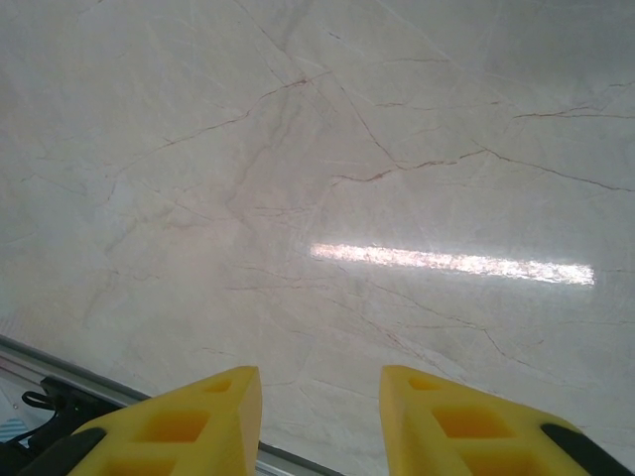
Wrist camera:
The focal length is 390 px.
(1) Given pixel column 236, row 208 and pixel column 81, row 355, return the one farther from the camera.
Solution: pixel column 81, row 355
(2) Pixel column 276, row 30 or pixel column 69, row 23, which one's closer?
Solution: pixel column 276, row 30
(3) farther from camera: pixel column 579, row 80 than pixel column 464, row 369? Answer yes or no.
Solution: No.
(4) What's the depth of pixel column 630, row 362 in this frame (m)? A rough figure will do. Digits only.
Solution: 0.16
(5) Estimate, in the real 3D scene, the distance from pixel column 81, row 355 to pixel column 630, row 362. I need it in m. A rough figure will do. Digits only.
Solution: 0.48
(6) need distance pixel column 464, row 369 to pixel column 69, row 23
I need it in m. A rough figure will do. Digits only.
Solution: 0.29
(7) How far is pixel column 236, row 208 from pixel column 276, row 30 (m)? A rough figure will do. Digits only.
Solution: 0.10
